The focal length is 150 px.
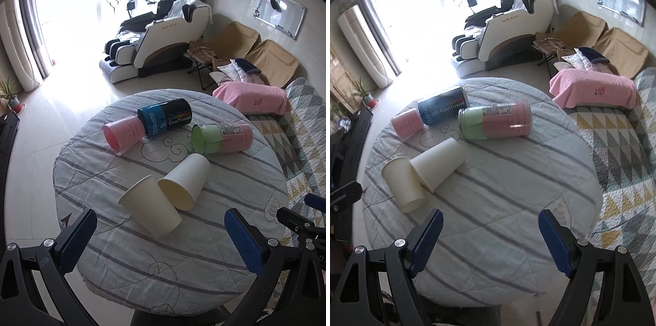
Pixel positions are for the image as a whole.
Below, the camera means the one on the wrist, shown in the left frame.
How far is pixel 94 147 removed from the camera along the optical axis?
0.31 meters

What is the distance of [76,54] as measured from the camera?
6.426 ft

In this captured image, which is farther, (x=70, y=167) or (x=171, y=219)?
(x=70, y=167)

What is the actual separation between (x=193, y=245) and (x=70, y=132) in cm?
135.3

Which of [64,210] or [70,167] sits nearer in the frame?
[64,210]

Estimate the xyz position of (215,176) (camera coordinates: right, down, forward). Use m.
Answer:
(0.109, 0.027, 0.310)

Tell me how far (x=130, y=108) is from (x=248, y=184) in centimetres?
34.4

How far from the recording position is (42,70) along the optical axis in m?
1.53

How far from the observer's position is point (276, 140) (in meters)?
0.85

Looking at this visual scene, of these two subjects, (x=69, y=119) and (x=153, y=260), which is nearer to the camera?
(x=153, y=260)

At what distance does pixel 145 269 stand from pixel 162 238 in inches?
2.58

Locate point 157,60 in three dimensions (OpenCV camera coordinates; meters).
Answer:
(-0.062, -1.149, 1.464)

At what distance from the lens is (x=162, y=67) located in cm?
162.4

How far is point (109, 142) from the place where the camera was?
30.7 centimetres

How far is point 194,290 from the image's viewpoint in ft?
0.66

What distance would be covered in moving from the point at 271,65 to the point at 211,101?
1.24 m

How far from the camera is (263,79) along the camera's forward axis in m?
1.06
